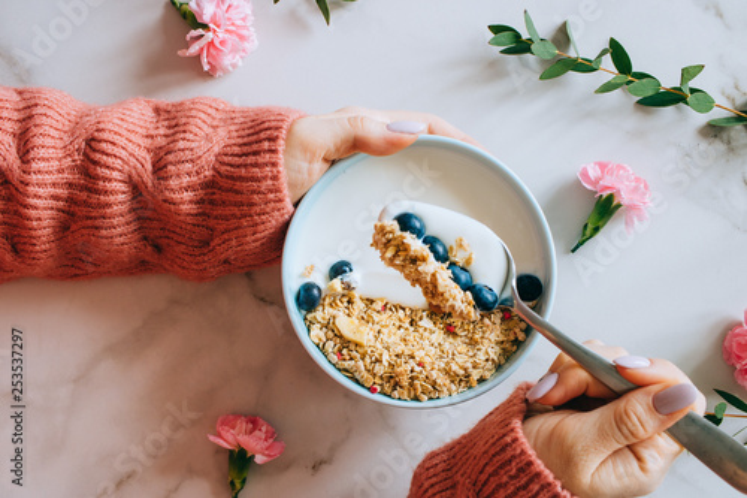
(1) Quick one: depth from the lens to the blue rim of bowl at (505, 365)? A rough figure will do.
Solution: ~43 cm.
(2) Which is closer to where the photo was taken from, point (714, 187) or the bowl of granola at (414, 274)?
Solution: The bowl of granola at (414, 274).
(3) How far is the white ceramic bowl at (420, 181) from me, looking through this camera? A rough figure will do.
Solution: ~44 cm.
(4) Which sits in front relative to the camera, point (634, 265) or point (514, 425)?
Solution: Point (514, 425).
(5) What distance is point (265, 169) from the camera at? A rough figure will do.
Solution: ~42 cm.
